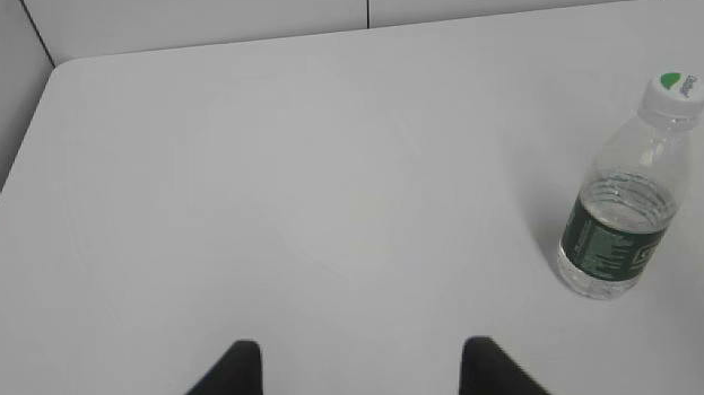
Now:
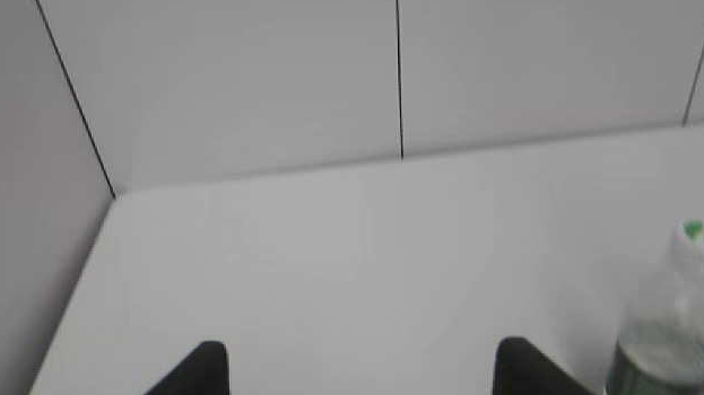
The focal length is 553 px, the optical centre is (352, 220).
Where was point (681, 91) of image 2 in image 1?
out of view
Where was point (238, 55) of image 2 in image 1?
out of view
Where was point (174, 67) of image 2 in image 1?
out of view
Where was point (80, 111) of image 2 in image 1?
out of view
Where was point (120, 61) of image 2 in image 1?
out of view
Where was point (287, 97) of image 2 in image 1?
out of view
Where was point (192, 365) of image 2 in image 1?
on the gripper
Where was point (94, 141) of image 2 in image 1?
out of view
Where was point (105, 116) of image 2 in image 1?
out of view
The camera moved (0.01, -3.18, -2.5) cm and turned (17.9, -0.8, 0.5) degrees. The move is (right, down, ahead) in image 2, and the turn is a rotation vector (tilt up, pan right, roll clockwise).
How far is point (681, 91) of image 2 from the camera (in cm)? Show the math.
In image 1: out of view, so can't triangulate
Depth ~ 75.4 cm
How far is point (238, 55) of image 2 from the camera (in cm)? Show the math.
In image 1: out of view, so can't triangulate
Depth ~ 67.0 cm
